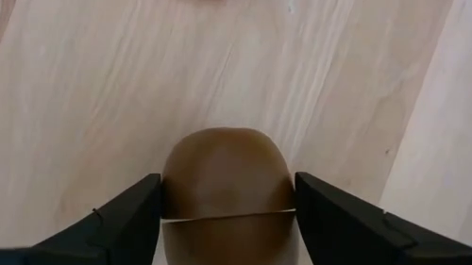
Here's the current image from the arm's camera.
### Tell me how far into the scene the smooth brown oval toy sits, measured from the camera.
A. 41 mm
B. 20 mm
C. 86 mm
C

